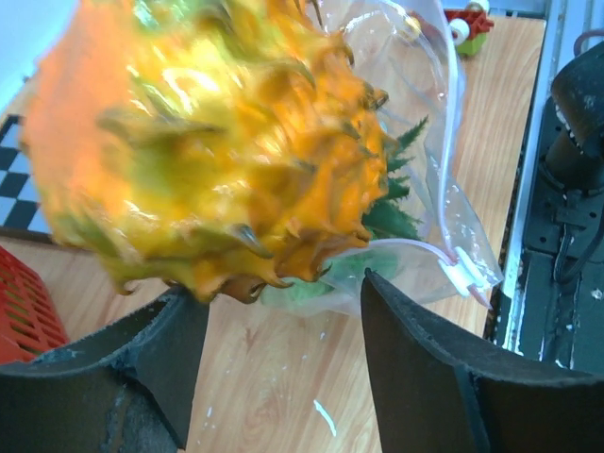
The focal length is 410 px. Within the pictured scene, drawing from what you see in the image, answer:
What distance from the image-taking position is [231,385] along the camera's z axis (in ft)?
1.25

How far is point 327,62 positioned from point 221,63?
0.097 ft

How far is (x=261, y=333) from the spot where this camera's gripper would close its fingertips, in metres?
0.27

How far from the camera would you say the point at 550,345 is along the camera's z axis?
0.36m

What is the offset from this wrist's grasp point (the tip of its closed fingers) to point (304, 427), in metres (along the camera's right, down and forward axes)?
(0.008, 0.159, 0.207)

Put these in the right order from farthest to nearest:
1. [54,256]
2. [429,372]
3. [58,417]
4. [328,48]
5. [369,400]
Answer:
[54,256] > [369,400] > [328,48] > [429,372] > [58,417]

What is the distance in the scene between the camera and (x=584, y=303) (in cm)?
37.1

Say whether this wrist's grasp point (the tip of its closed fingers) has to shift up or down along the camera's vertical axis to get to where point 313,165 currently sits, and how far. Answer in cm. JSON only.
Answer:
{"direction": "up", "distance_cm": 3.3}

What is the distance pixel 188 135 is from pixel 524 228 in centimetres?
41.2

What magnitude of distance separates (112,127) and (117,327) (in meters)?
0.04

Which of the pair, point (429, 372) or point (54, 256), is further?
point (54, 256)

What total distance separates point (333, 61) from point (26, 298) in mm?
394

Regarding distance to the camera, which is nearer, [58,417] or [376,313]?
[58,417]

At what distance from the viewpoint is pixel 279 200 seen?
9.5 centimetres

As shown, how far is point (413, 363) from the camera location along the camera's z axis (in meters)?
0.09

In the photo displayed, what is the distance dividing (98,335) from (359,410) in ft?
1.05

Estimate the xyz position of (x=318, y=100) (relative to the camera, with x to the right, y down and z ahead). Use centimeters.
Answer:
(0.4, -3.1, 10.0)

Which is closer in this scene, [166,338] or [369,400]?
[166,338]

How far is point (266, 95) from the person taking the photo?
92 mm

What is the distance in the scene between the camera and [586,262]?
385 millimetres

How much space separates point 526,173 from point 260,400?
0.36 metres

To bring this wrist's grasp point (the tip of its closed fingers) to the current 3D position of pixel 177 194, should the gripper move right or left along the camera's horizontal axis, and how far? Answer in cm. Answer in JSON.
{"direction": "left", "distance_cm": 2.1}

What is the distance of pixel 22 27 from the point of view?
616 millimetres

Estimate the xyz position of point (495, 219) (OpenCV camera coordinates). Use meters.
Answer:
(0.199, -0.007, 0.424)

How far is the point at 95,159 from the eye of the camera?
89 millimetres

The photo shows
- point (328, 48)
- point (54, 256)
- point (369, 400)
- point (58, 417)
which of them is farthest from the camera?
point (54, 256)

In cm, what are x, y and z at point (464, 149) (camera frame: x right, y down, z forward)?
(18.4, -8.7, 46.7)
